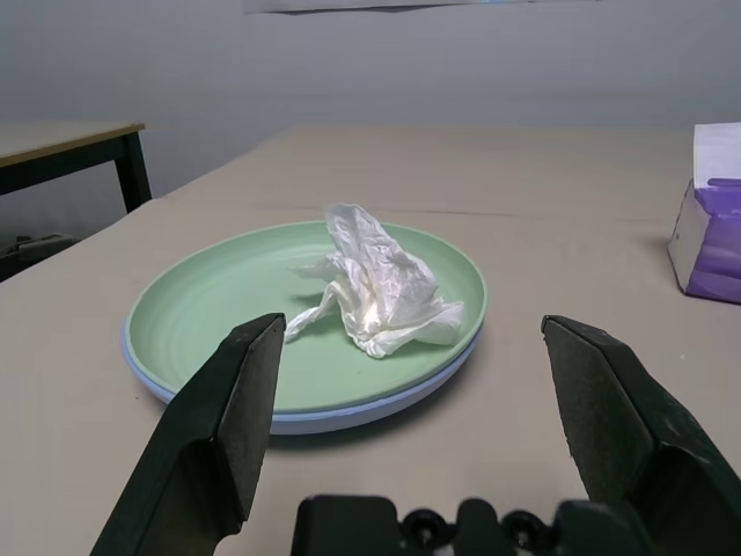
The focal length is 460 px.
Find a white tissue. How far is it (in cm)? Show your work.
Pixel: (384, 289)
Opposite edges: (369, 355), (390, 237)
Size in pixels = √((390 − 369)² + (355 − 237)²) = 120 px
Physical size ≈ 5.8 cm
Distance = focal length × physical size / size in pixels = 460 × 5.8 / 120 = 22.2 cm
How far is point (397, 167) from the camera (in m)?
0.651
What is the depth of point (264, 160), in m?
0.725
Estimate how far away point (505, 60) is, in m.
1.209
